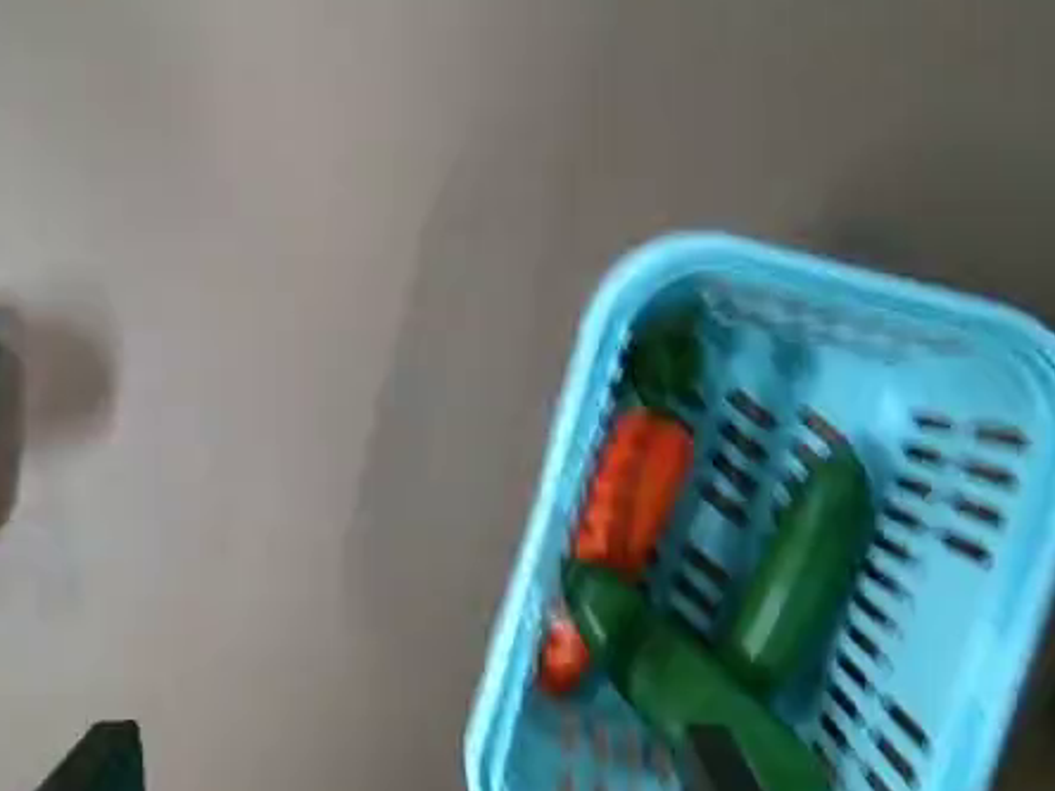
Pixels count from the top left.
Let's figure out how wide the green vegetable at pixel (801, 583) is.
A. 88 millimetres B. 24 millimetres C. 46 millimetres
C

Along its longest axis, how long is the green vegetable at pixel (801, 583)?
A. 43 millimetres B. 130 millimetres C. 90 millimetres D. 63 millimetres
B

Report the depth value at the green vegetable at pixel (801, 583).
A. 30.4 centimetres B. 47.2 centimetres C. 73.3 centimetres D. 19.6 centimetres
B

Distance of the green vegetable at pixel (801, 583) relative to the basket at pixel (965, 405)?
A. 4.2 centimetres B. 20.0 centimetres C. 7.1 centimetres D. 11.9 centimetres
D

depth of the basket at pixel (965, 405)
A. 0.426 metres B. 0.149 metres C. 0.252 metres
A

